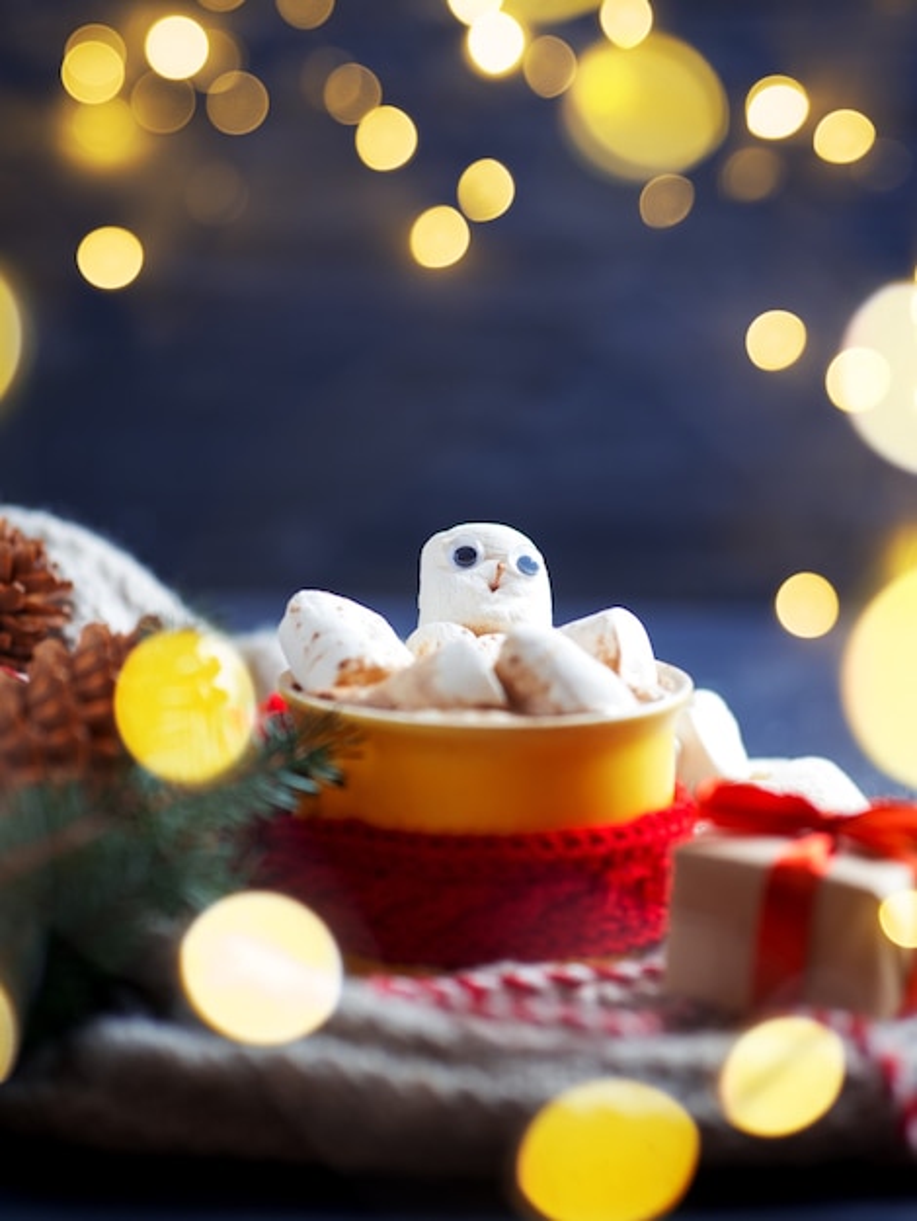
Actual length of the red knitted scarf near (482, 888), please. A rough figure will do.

Around 9 cm, longest side.

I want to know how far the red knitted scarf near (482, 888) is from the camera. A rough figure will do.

59 cm, roughly.

